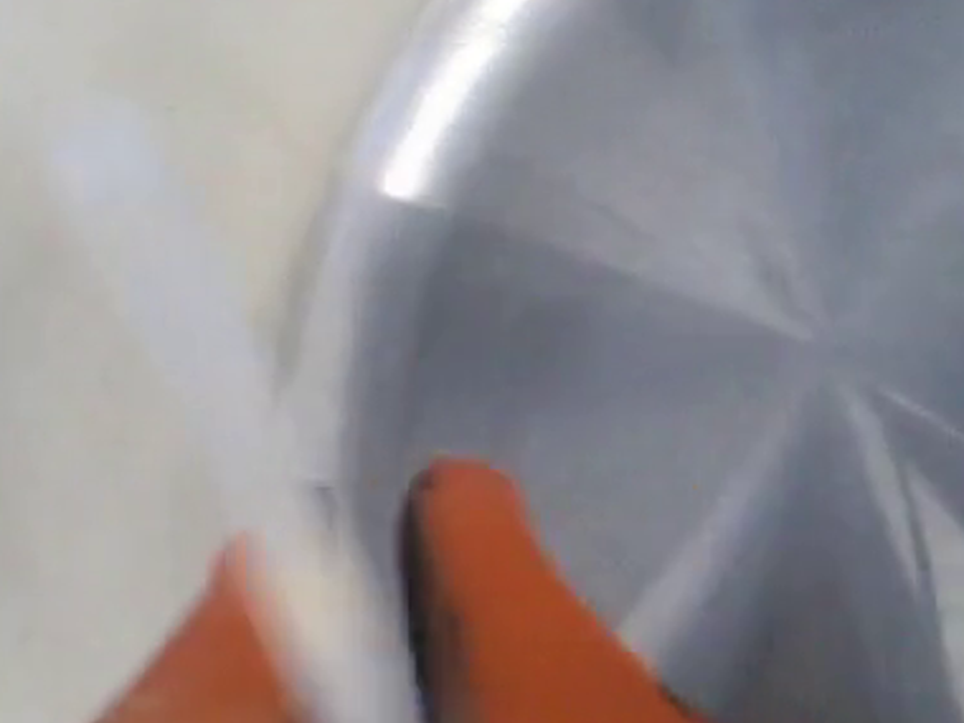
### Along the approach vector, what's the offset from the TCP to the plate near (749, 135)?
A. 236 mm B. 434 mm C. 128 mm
C

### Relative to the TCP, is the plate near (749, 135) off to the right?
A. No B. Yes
B

